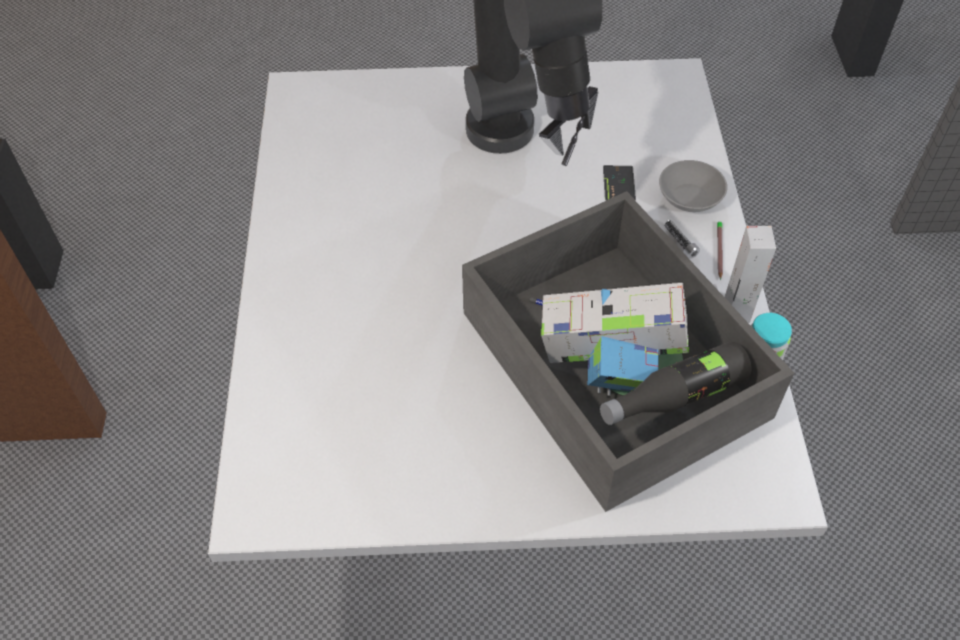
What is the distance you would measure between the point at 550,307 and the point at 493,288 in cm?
13.6

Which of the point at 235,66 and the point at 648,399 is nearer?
the point at 648,399

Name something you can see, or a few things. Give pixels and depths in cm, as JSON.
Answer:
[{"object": "box", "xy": [750, 269], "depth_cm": 147.4}, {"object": "bowl", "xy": [692, 185], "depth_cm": 175.4}]

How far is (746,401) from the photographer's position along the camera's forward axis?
136.1 cm

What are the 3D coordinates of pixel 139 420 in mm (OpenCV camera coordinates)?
(-833, 246, 2453)

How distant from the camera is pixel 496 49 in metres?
1.671

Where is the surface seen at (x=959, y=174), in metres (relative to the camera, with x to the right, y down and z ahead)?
(1.249, -0.379, 2.611)

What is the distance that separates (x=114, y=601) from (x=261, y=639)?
0.341 meters

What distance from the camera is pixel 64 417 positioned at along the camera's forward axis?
234.0cm

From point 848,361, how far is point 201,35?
2.286 metres

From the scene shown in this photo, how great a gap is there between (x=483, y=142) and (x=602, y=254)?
0.316 meters

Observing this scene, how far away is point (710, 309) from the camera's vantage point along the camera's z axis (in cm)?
148.4

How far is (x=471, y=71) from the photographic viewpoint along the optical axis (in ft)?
5.639

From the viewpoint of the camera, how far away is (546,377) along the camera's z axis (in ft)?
4.519

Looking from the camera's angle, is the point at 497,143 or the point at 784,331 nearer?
the point at 784,331

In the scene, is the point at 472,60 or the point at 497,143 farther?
the point at 472,60

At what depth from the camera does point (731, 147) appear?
3.009 meters

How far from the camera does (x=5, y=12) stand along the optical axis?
342.6cm
